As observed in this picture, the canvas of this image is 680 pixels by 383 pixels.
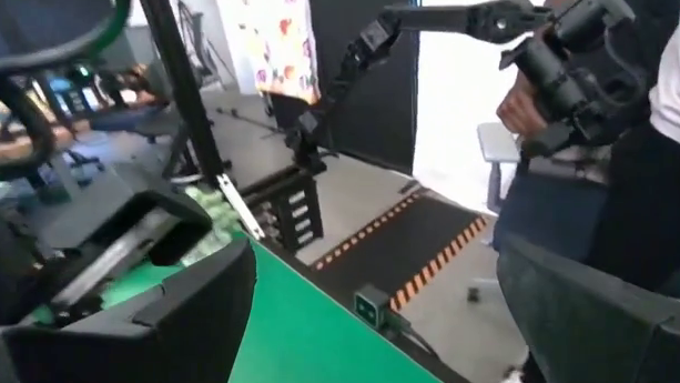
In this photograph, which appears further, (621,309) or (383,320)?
(383,320)

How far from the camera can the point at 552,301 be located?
3.15 inches

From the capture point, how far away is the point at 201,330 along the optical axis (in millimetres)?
73

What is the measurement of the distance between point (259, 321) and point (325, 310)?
0.362 feet

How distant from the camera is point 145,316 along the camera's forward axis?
0.061 meters

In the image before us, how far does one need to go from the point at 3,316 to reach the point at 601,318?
0.762 feet

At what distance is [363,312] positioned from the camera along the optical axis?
21.15 inches

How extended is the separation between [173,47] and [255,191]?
363mm

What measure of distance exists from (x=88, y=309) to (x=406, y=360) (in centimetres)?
40.0

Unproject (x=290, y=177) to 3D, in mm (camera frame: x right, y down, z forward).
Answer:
(-129, -37, 932)

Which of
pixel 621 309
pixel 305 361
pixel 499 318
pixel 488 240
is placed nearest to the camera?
pixel 621 309

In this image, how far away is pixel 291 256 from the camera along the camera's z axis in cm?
73.2

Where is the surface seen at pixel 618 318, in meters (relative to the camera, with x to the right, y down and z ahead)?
(0.050, 0.023, 0.063)

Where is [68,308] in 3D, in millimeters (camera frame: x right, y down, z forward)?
(-150, 64, 196)

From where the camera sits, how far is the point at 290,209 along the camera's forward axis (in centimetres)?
92.9

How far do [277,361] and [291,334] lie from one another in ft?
0.156

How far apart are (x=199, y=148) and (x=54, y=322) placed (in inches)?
22.97

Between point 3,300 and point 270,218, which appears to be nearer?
point 3,300

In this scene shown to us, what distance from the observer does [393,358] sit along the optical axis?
0.491m

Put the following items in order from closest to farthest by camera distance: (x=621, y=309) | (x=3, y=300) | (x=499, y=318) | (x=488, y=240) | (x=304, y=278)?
(x=621, y=309), (x=3, y=300), (x=304, y=278), (x=499, y=318), (x=488, y=240)

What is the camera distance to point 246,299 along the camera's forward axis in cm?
9.6

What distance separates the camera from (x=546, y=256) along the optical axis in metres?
0.087

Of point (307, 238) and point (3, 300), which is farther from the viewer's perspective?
point (307, 238)
